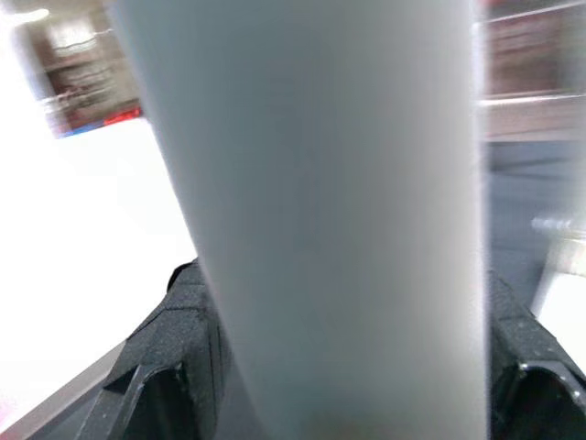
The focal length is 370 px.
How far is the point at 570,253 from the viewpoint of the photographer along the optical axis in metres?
0.36

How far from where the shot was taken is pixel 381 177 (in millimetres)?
41

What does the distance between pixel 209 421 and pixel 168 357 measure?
0.054 ft

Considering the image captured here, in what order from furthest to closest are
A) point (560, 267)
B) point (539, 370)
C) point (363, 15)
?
point (560, 267) > point (539, 370) > point (363, 15)

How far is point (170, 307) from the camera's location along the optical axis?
0.07 m

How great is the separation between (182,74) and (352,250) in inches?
1.06

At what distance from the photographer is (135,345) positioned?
62mm

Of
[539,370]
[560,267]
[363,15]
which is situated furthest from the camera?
[560,267]

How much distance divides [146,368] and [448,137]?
0.06m

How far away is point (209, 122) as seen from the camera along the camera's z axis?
0.04 m

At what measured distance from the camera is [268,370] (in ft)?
0.18

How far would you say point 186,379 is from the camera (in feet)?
0.20

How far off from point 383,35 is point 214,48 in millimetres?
16

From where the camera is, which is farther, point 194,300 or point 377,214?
point 194,300

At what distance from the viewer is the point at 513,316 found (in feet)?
0.22

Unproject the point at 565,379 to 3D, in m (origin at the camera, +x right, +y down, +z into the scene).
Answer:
(0.043, 0.025, 0.058)

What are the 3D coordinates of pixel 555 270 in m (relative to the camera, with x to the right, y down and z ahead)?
(0.246, 0.051, 0.344)

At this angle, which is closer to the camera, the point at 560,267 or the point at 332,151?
the point at 332,151

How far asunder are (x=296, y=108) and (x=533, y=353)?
5.8cm

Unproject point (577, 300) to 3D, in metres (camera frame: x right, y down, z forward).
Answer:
(0.236, 0.069, 0.304)

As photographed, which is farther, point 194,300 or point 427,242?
point 194,300

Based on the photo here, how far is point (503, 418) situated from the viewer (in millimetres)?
64
